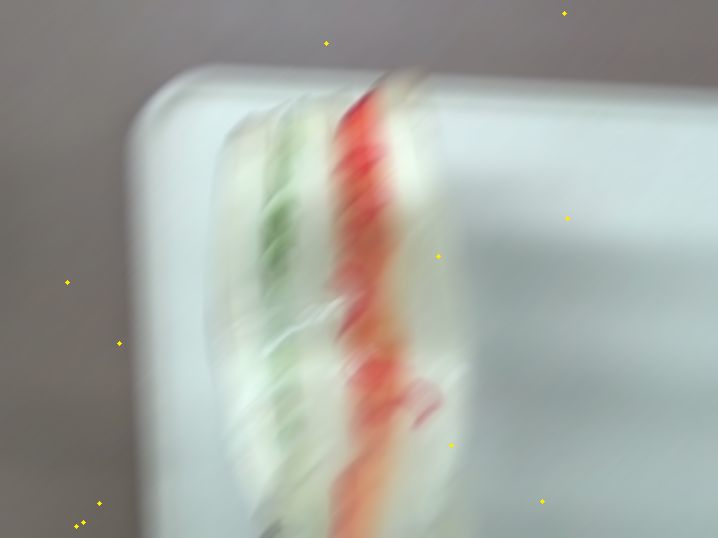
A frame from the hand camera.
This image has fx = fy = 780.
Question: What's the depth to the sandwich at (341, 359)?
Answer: around 14.8 cm

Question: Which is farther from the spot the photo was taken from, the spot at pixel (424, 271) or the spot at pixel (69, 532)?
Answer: the spot at pixel (69, 532)

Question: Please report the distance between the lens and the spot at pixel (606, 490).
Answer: around 37.9 cm

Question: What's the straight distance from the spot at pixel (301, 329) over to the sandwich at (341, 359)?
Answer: around 1.1 cm

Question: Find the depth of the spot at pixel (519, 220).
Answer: around 35.4 cm

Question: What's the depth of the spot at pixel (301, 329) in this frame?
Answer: around 15.3 cm

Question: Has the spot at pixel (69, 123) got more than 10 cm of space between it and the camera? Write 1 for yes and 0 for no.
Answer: 1

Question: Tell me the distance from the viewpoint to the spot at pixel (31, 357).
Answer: around 38.8 cm

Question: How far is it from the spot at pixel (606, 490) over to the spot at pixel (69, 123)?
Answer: around 30.9 cm

